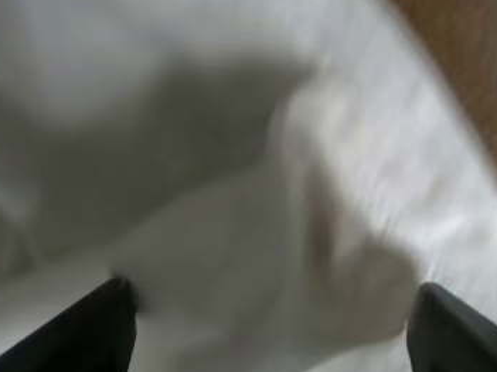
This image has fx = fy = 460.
Question: How far do the arm's fingertips sit from the white cloth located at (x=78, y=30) in inches?
Answer: 2.8

